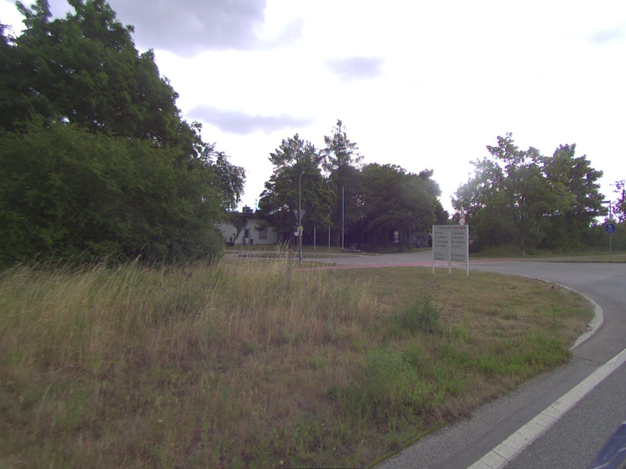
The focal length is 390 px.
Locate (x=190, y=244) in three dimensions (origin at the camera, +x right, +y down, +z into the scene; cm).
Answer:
(-382, 30, 1225)

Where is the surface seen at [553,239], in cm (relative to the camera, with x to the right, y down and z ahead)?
(2153, 46, 3420)

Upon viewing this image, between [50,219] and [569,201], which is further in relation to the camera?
[569,201]

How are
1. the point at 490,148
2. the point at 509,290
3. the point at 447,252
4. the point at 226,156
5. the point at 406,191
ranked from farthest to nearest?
1. the point at 406,191
2. the point at 490,148
3. the point at 226,156
4. the point at 447,252
5. the point at 509,290

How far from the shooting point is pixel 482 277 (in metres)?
12.3

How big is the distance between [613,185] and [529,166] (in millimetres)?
19047

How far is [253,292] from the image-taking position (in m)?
7.84

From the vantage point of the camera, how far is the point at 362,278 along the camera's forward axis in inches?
455

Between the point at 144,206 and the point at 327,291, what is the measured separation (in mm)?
6786

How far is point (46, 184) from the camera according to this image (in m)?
10.2

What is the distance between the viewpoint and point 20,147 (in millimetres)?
9846

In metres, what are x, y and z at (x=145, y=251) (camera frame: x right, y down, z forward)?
(-5.16, 0.52, 12.15)

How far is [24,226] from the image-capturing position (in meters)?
10.7

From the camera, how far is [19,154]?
10071mm

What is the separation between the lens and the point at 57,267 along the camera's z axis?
11018mm

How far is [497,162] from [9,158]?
3382 centimetres

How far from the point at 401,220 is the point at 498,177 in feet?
80.8

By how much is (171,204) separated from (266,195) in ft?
80.1

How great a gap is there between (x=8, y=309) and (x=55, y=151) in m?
6.82

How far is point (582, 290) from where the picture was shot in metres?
9.43

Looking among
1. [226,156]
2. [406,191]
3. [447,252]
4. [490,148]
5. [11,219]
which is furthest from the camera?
[406,191]

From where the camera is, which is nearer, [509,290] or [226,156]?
[509,290]

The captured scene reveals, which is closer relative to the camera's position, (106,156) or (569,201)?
(106,156)
